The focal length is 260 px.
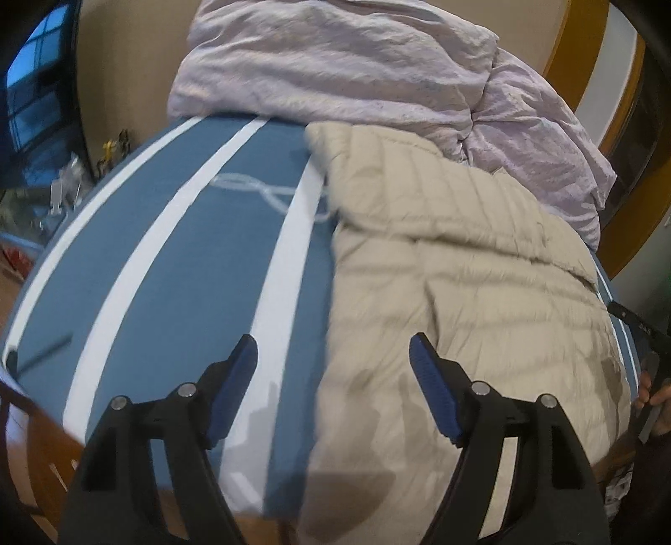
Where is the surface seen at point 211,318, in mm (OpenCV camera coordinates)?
(-90, 33, 173)

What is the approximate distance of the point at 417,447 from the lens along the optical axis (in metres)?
0.127

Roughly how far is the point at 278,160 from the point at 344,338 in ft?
0.887

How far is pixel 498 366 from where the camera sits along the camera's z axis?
0.168 m

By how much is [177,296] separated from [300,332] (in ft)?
0.338

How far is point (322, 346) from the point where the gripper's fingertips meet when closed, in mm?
54

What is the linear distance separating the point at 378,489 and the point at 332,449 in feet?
0.130

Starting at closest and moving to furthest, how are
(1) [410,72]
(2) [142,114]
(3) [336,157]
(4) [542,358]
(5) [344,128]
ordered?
(4) [542,358], (3) [336,157], (5) [344,128], (1) [410,72], (2) [142,114]

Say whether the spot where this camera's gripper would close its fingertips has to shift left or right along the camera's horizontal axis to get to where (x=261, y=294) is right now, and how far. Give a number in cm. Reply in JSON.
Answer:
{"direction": "left", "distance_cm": 5.7}

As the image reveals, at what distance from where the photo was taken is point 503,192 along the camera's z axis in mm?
305

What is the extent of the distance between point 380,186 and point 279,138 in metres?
0.222

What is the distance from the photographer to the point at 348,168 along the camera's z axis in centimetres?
24.9

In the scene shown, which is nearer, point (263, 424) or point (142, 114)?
point (263, 424)

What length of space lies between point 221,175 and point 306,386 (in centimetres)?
26.0

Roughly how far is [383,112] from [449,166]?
0.183 m

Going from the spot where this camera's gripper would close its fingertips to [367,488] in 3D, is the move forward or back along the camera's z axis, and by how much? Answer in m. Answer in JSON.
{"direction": "back", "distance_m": 0.024}

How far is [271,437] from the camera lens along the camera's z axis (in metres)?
0.134

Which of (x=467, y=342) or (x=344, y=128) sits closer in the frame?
(x=467, y=342)

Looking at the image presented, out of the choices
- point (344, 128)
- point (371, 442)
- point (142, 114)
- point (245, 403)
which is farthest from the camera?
point (142, 114)

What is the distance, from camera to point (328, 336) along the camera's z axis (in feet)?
0.551

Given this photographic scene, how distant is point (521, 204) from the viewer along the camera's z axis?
0.994 ft

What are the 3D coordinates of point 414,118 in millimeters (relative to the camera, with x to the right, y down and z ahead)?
(151, -294, 405)

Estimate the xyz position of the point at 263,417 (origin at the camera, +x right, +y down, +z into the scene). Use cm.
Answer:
(-4.5, 9.1, 14.1)

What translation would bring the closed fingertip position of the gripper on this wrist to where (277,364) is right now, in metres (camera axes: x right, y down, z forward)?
(-0.039, 0.027, 0.035)

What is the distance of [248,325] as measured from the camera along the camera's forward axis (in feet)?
0.582

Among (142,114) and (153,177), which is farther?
(142,114)

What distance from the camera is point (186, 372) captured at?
5.67 inches
